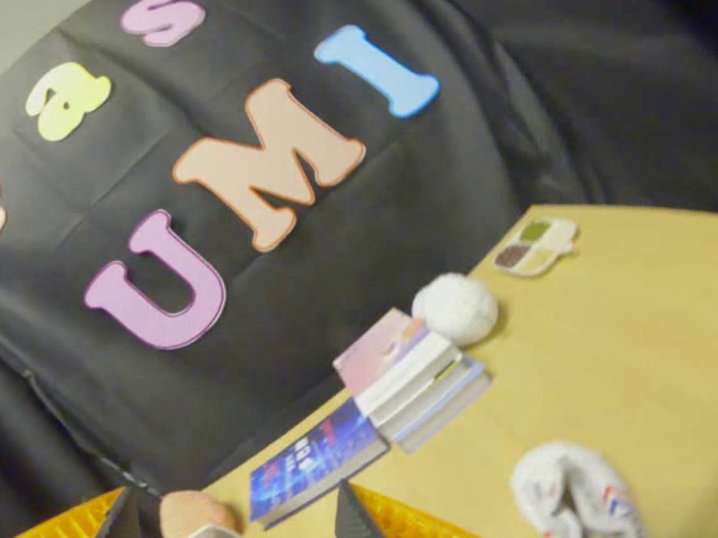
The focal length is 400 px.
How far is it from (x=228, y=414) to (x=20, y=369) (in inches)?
23.27

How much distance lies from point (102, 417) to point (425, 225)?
99.3 centimetres

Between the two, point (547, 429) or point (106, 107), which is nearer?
point (547, 429)

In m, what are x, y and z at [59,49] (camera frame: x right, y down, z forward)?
(-0.722, -0.769, 0.737)

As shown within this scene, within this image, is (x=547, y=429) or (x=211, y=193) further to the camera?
(x=211, y=193)

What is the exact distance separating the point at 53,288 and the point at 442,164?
3.382 feet

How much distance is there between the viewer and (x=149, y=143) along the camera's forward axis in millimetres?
825

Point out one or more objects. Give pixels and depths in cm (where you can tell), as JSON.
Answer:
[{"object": "blue book", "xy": [310, 465], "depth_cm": 58.8}, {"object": "small palette-like tray", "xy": [532, 245], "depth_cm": 81.0}, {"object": "yellow wooden table", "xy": [670, 368]}, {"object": "white fluffy ball", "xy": [457, 309], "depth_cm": 63.7}]

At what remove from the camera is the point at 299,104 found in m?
0.892

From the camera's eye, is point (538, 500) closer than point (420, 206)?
Yes

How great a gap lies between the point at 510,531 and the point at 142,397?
2.965 feet

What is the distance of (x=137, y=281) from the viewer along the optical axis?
845 mm

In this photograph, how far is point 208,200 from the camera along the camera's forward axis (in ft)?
2.838

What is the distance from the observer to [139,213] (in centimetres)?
83.4

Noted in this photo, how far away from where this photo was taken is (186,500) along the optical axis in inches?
22.43

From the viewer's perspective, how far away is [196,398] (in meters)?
0.888

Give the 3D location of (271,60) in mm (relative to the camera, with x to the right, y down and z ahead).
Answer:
(-164, -602, 871)

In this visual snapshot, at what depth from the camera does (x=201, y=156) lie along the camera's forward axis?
2.804ft
